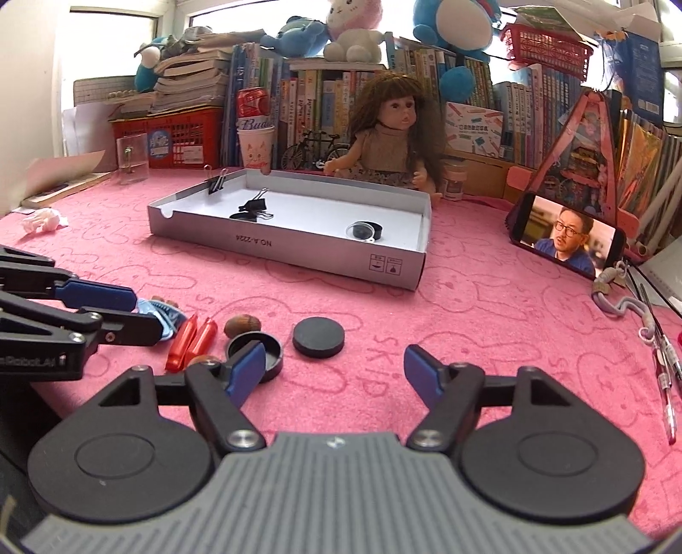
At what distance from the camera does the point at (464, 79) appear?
51.3 cm
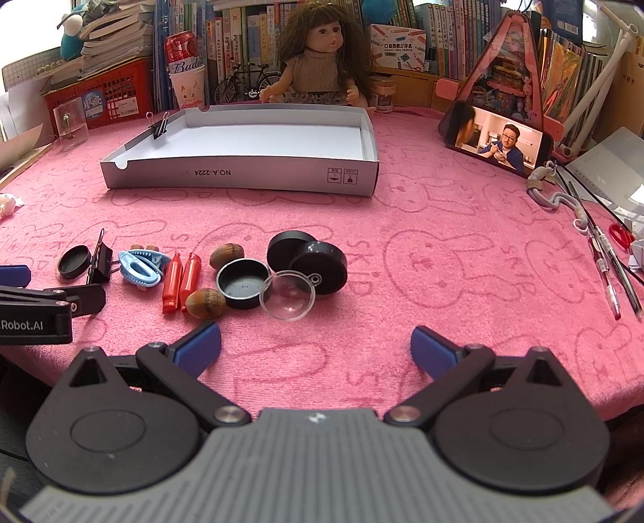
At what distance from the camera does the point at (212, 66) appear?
55.9 cm
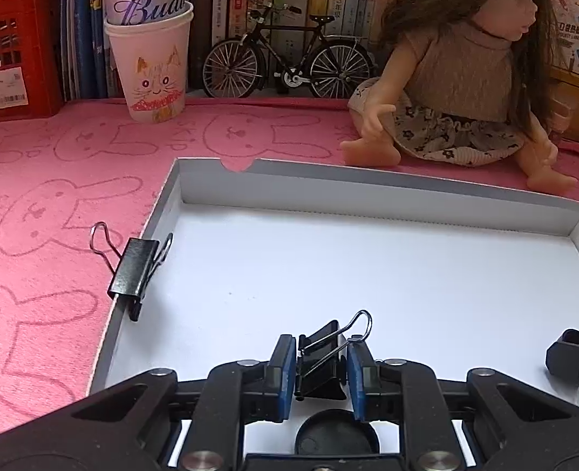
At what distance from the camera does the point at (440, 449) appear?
6.0 cm
